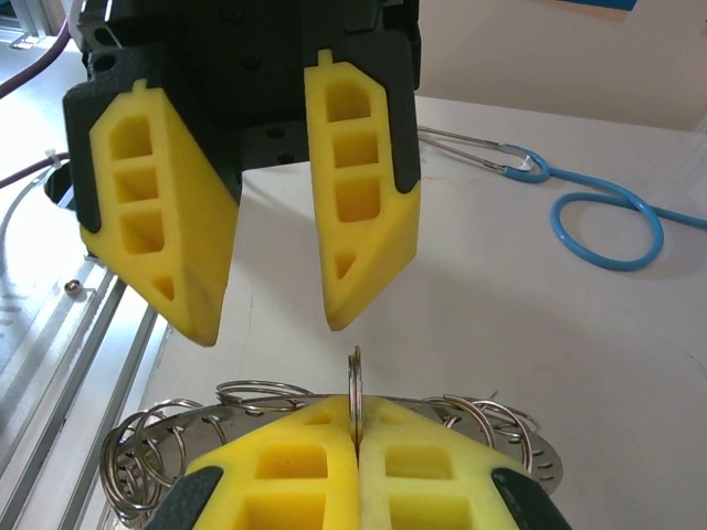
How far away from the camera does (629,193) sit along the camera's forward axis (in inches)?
18.83

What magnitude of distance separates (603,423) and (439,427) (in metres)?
0.28

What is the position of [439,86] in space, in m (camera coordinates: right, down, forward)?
(0.129, -0.263, 0.638)

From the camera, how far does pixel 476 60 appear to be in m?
0.61

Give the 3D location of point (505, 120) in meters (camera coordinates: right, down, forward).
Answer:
(0.209, -0.196, 0.588)

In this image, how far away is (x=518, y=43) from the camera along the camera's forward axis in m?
0.60

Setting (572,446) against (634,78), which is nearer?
(572,446)

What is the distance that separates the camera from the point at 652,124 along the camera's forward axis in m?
0.68

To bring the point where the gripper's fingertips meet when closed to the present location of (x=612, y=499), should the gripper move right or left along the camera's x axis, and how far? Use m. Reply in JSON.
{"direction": "right", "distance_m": 0.158}

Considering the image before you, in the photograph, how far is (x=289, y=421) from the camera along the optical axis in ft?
0.26

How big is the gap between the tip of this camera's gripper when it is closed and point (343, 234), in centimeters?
4.1

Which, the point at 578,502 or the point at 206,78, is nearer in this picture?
the point at 206,78

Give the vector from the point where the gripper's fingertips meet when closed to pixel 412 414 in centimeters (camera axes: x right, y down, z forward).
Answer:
(1.0, -0.6, -1.3)

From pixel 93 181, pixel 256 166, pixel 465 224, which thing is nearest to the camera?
pixel 93 181

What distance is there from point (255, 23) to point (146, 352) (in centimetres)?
24.1

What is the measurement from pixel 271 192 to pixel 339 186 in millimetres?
331

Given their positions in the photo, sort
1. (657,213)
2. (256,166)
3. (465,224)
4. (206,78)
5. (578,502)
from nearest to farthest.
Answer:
1. (206,78)
2. (256,166)
3. (578,502)
4. (465,224)
5. (657,213)

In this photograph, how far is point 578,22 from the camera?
57.8 cm

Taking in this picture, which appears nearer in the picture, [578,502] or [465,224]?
[578,502]

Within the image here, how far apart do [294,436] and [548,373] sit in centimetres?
29.6

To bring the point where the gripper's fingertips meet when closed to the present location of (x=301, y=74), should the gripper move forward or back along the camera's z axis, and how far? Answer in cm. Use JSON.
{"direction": "forward", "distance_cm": 3.9}

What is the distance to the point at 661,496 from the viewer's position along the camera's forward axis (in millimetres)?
268

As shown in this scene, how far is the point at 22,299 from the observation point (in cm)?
30.4

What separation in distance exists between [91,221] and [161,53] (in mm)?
48

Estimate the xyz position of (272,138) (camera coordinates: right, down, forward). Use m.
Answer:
(-0.028, -0.045, 0.154)

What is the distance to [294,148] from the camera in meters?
0.16

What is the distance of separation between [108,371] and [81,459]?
0.181ft
